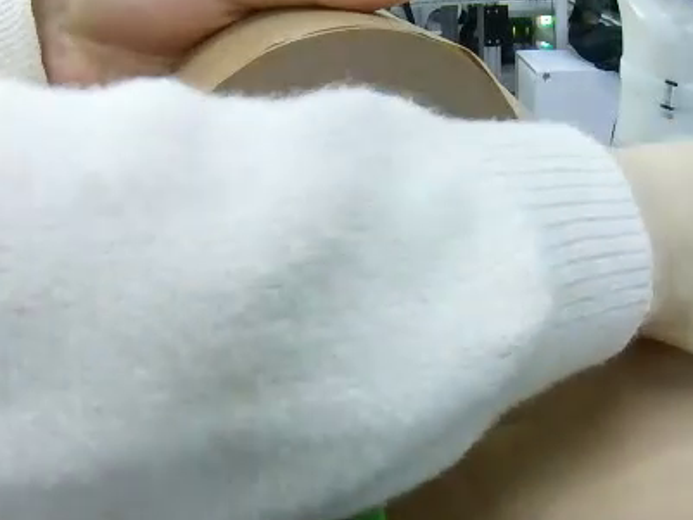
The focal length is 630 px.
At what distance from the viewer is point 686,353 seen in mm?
194

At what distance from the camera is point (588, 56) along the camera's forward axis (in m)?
1.910

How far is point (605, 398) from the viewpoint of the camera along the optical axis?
0.183 metres

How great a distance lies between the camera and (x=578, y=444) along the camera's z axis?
170 millimetres

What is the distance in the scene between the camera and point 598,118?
188.8 centimetres

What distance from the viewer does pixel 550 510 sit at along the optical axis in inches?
6.07

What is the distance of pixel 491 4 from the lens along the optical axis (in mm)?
1982

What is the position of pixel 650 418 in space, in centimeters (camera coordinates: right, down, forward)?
(9.5, 4.7, 17.5)

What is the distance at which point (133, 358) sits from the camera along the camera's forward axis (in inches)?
2.95

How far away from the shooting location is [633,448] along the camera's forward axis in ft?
0.548
